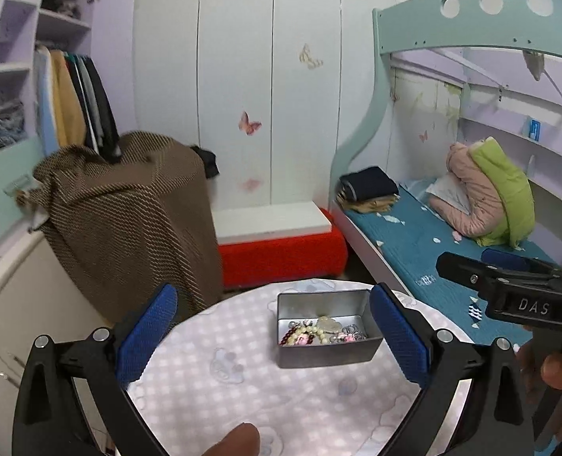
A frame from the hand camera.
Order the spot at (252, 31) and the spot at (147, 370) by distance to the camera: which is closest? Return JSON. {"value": "spot at (147, 370)"}
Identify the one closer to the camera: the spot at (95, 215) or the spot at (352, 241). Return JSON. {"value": "spot at (95, 215)"}
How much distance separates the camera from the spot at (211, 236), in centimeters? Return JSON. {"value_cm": 102.5}
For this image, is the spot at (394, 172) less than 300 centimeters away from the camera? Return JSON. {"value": true}
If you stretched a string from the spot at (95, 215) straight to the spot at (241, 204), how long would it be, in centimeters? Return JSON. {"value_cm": 95.8}
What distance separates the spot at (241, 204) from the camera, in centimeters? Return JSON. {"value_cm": 144.8}
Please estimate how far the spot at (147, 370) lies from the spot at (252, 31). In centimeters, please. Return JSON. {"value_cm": 141.0}
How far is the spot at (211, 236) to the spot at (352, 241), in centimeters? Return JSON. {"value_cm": 73.3}
